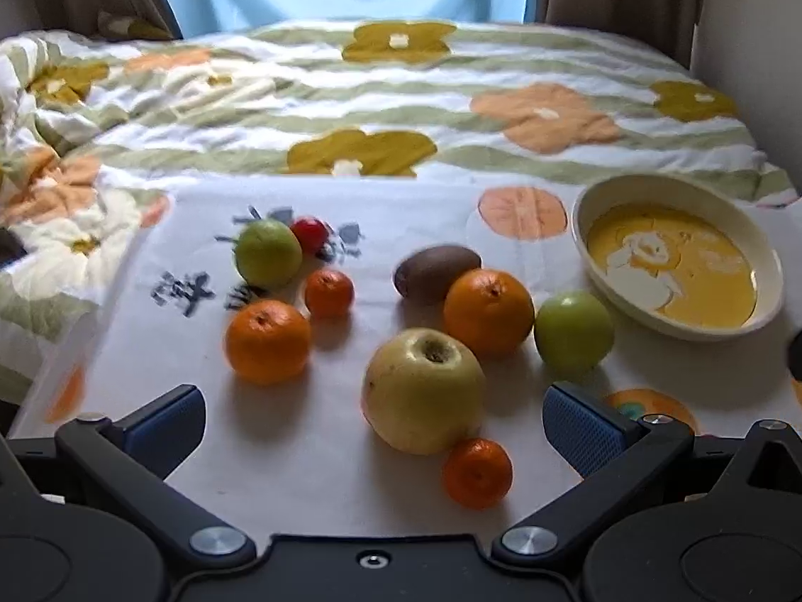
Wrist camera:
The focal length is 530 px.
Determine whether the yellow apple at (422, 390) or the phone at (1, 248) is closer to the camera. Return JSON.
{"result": "yellow apple"}
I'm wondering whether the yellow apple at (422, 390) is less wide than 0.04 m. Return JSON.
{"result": false}
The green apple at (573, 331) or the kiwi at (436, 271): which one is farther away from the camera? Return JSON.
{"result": "kiwi"}
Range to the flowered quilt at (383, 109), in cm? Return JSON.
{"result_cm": 98.8}
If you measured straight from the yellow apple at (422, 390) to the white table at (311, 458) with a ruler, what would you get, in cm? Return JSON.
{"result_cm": 8.6}
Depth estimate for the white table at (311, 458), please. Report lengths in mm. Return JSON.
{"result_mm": 308}
